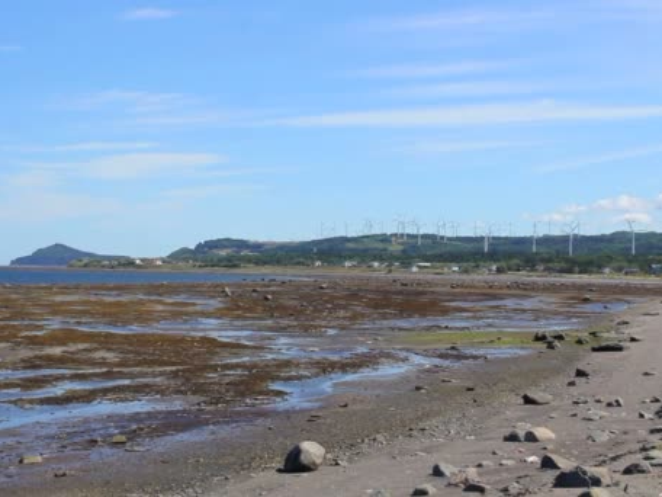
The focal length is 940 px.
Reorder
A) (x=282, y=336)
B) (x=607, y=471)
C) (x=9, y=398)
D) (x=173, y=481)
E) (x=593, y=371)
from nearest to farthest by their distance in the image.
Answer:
(x=607, y=471) → (x=173, y=481) → (x=9, y=398) → (x=593, y=371) → (x=282, y=336)

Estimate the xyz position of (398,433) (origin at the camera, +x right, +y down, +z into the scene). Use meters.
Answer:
(1.55, 4.24, 21.48)

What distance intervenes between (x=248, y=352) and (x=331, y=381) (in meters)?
10.9

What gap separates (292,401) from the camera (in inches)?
1079

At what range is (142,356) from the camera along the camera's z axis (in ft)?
130

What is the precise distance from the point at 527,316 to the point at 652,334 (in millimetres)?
25877

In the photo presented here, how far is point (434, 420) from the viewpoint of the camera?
2324 centimetres

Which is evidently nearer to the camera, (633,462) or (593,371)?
(633,462)

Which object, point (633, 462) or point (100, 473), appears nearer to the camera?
point (633, 462)

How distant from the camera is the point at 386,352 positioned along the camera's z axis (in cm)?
4346

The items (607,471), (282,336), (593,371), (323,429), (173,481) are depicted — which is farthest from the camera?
(282,336)

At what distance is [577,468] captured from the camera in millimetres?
13361

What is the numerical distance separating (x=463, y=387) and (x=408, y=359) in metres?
10.1

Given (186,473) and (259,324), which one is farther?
(259,324)

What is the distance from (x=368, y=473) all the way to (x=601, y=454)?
4.17m

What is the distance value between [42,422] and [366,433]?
27.1 feet

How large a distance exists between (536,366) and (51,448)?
859 inches

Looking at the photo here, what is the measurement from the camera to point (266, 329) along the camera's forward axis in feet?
194

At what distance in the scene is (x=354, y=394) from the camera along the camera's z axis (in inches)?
1137

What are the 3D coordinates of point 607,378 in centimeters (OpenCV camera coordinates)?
(903, 424, 3066)

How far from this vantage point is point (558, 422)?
2131 centimetres

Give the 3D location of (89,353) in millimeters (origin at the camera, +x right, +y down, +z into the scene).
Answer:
(-10534, 4588, 40716)

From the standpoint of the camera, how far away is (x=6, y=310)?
2872 inches
